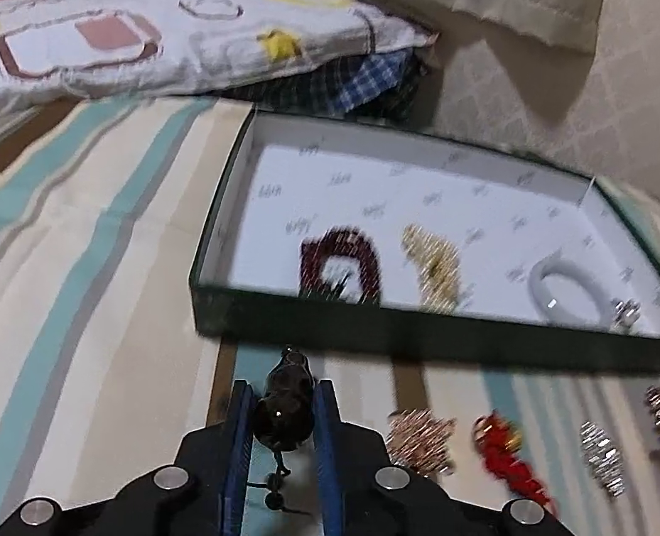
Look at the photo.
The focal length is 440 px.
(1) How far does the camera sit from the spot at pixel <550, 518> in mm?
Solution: 64mm
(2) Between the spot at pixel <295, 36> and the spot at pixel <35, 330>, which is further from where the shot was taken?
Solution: the spot at pixel <295, 36>
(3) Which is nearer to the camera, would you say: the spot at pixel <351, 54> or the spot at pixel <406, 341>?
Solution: the spot at pixel <406, 341>
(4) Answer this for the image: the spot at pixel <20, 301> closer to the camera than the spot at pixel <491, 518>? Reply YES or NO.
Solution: NO
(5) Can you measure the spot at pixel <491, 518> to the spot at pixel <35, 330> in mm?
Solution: 207mm
